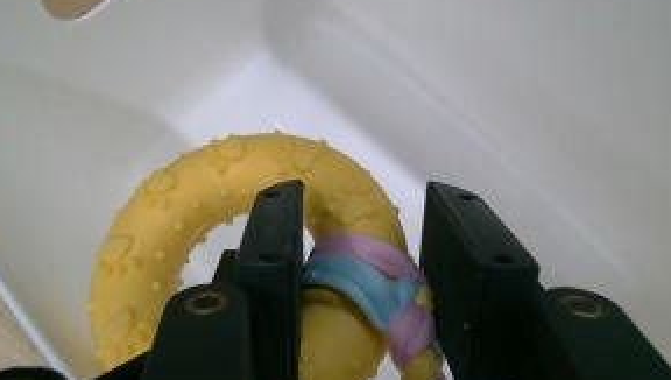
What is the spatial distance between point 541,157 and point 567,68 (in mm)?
53

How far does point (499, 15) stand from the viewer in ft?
0.680

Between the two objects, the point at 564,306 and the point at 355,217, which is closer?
the point at 564,306

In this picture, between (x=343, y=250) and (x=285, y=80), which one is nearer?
(x=343, y=250)

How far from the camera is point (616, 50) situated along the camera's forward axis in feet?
0.584

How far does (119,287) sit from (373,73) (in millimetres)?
201

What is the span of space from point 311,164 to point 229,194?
0.77 inches

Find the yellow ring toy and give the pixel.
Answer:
(180, 243)

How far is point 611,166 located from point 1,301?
0.293 meters

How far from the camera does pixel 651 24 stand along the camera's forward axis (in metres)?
0.163

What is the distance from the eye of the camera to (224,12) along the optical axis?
0.816ft

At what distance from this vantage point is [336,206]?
0.106m

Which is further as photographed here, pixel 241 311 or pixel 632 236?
pixel 632 236

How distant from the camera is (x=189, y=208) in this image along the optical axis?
110 millimetres

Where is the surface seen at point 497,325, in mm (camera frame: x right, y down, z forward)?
(24, 20, 76)

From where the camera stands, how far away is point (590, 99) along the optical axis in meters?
0.201

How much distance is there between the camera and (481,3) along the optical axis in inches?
8.29

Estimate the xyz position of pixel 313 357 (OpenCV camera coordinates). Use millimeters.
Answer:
(-4, 30, 91)
